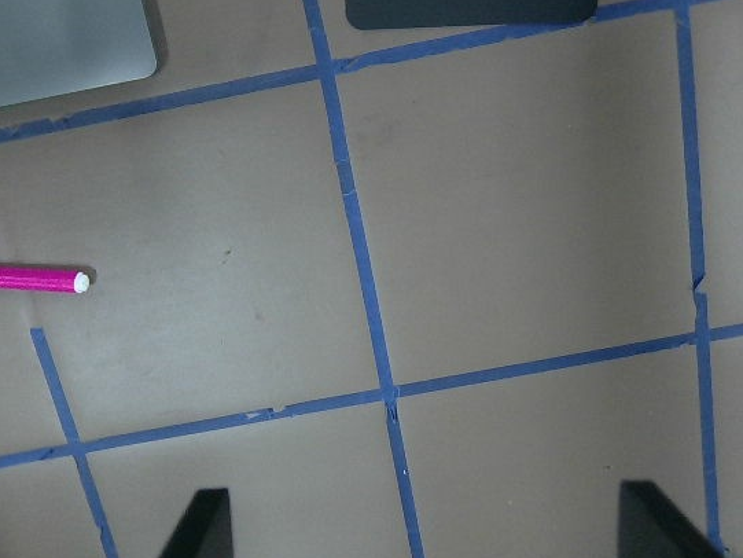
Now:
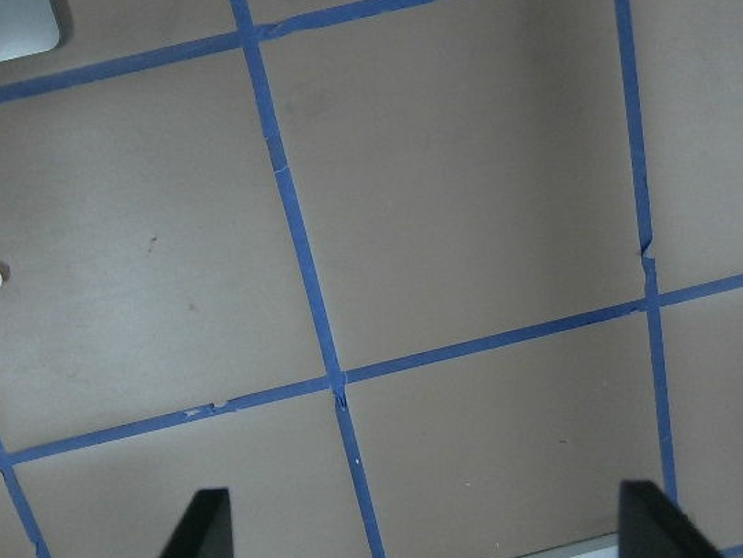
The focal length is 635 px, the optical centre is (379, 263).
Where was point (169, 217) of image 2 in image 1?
[243, 233]
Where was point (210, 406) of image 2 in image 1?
[269, 410]
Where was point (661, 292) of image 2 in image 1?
[712, 326]
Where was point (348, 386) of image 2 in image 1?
[399, 400]
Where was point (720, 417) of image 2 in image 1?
out of view
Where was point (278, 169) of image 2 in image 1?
[346, 193]
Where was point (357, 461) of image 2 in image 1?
[405, 472]
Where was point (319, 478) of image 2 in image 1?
[367, 487]
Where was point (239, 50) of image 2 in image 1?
[317, 81]
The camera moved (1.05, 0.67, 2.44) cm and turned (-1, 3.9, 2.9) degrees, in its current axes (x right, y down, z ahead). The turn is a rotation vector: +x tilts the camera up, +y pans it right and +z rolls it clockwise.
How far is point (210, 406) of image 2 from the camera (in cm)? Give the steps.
Match in image 1: (269, 410)
Lens distortion: small
Corrected for the turn = (269, 410) rotated by (1, -3.9, -2.9) degrees = (232, 407)
Parallax in x = 232 - 210 = 22 px
Pixels from centre = 232 - 379 = -147 px
Depth = (focal length * move right - pixels from centre * move ahead) / parallax = (635 * 1.05 - (-147) * 2.44) / 22 = (666.75 - (-358.68)) / 22 = 1025.43 / 22 = 46.6 cm
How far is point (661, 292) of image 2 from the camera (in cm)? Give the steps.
Match in image 1: (712, 326)
Lens distortion: small
Corrected for the turn = (712, 326) rotated by (1, -3.9, -2.9) degrees = (661, 298)
Parallax in y = 298 - 292 = 6 px, too small to triangulate
Depth by eye ≈ 46.7 cm
